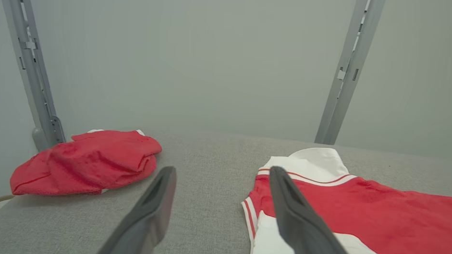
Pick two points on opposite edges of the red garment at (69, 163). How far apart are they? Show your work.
Actual size ~ 18.5 cm
Endpoints: (21, 165), (155, 160)
Size in pixels = sqrt((155 - 21)**2 + (165 - 160)**2) = 134 px
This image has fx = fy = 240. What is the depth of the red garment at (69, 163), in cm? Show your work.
Distance from the camera = focal length * actual size / size in pixels = 240 * 18.5 / 134 = 33.1 cm
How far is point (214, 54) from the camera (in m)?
0.728
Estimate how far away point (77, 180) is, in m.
0.297
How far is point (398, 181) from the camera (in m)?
0.389
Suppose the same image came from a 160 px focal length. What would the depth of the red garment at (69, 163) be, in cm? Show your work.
Distance from the camera = focal length * actual size / size in pixels = 160 * 18.5 / 134 = 22.1 cm
